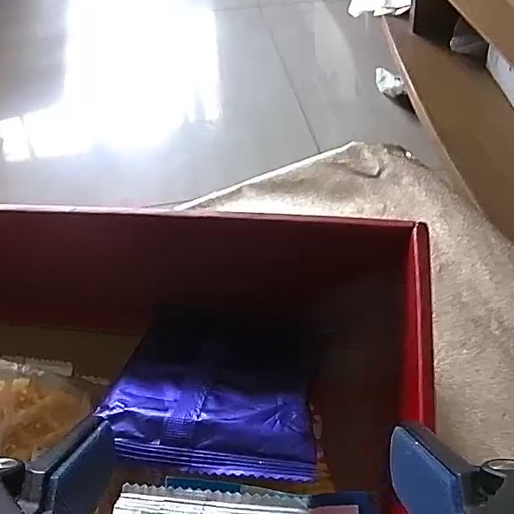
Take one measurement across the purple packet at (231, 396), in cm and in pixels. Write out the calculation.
Real size ≈ 6.6 cm
Endpoints: (118, 380), (307, 407)
Apparent size = √((307 − 118)² + (407 − 380)²) = 191 px
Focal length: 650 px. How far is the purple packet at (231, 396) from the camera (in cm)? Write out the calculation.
Distance = focal length × real size ÷ apparent size = 650 × 6.6 ÷ 191 = 22.5 cm
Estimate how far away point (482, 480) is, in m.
0.095
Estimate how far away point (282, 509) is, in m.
0.164
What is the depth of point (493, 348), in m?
0.266
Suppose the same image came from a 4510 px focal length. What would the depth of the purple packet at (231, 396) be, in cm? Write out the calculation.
Distance = focal length × real size ÷ apparent size = 4510 × 6.6 ÷ 191 = 155.8 cm
